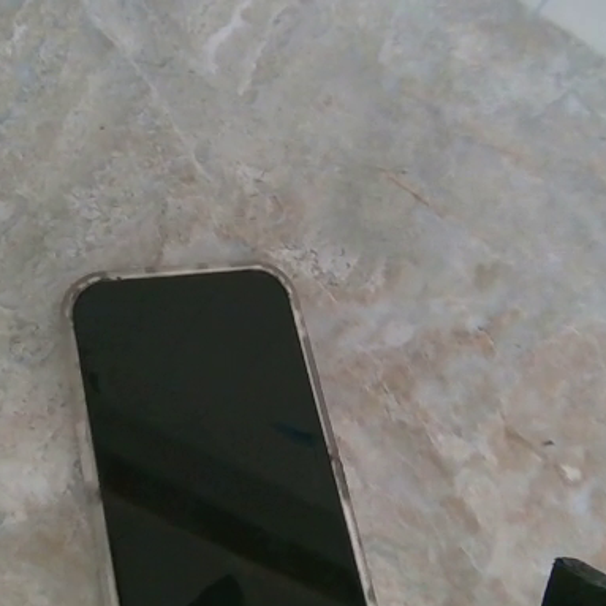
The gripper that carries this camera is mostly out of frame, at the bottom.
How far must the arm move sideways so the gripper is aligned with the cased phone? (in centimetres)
1.0 to the left
